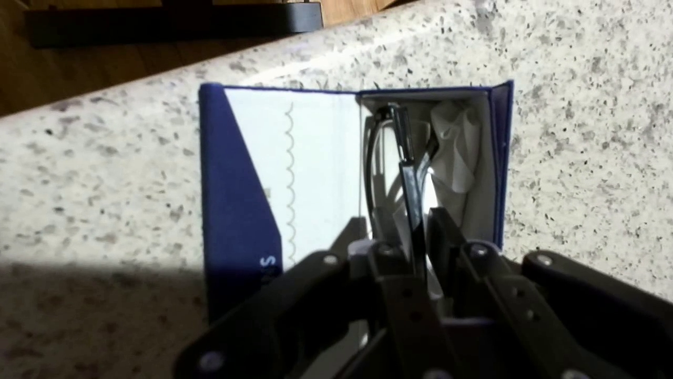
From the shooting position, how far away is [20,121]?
0.145 meters

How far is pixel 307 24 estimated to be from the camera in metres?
1.032

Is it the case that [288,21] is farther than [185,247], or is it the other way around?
[288,21]

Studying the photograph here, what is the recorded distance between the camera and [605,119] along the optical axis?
24.1cm

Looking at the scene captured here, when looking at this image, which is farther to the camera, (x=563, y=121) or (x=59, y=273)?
(x=563, y=121)

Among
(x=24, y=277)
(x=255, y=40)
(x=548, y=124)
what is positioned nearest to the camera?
(x=24, y=277)

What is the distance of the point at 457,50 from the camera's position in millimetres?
202

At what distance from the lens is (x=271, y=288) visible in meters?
0.106

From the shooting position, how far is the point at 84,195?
155mm

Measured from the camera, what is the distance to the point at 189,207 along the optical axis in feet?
0.556

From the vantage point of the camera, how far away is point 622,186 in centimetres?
25.4

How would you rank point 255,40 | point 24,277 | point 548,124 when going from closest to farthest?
point 24,277, point 548,124, point 255,40

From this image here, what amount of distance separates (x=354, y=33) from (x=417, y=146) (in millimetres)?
61

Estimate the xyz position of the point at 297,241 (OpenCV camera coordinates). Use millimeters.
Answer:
(-21, 25, 186)

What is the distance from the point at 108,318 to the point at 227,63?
121mm

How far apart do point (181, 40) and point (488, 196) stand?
94.5 centimetres

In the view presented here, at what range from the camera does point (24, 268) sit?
0.153 meters

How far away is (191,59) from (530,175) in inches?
36.02

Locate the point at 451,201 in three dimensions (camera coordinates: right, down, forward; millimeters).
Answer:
(53, 5, 184)

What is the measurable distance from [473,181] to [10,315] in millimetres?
201

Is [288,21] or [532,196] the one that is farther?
[288,21]

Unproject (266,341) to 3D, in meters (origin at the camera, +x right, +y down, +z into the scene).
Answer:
(-0.017, 0.035, 0.088)

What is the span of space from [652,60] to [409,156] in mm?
198
